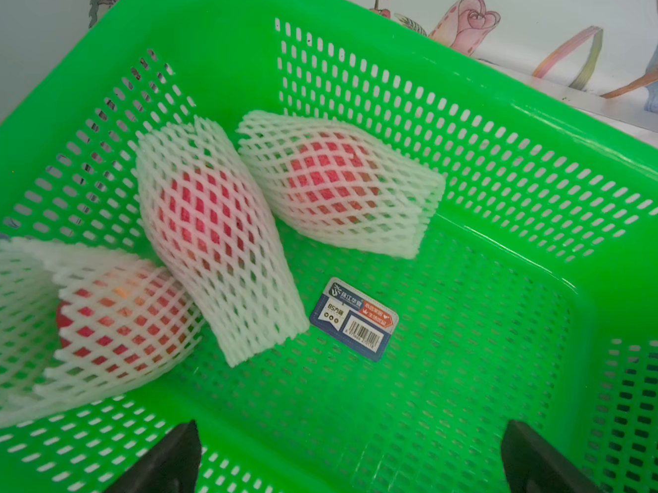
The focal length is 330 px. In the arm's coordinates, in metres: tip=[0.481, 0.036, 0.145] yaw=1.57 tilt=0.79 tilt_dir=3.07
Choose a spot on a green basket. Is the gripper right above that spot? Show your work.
Green basket: pixel (599, 299)
Going straight down, the gripper lands at: (338, 401)
Error right in the image ≈ 0.181 m
Error up in the image ≈ 0.060 m
Image right, in the arm's axes = (cos(yaw), sin(yaw)) = (cos(1.57), sin(1.57)) = (0.001, 1.000)
Image up, in the arm's axes = (-sin(yaw), cos(yaw)) = (-1.000, 0.001)
Move = error right * image right + error up * image up = 0.181 * (0.001, 1.000) + 0.060 * (-1.000, 0.001) = (-0.060, 0.181) m
New position = tip + move = (0.481, 0.036) + (-0.060, 0.181) = (0.421, 0.217) m
Length of the move = sqrt((-0.060)^2 + 0.181^2) = 0.191 m
Lined up (within 0.02 m)? 0.191 >= 0.02, so no
